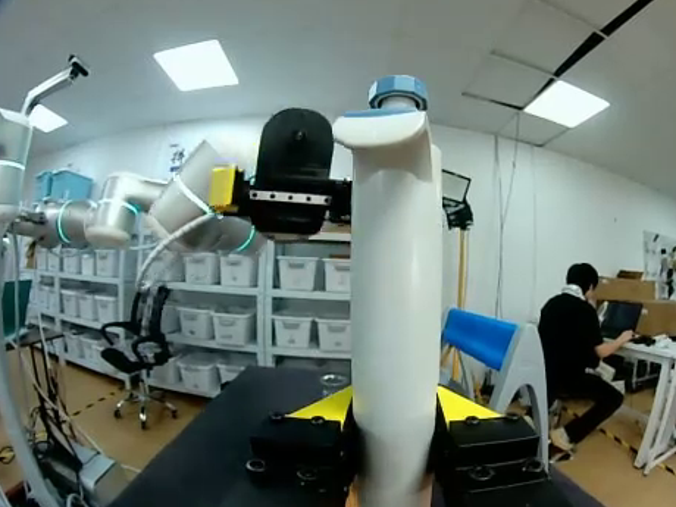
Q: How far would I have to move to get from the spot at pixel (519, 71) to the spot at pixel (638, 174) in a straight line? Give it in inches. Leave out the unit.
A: 106.4
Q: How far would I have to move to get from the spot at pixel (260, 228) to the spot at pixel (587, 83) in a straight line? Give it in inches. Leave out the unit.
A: 102.6
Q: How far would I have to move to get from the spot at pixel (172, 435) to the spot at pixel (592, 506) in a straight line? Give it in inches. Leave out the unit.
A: 85.7
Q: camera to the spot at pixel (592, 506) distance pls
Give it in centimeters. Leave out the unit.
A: 20.4
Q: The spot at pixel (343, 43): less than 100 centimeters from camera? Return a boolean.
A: false
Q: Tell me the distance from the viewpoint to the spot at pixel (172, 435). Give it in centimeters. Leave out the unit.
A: 157.9
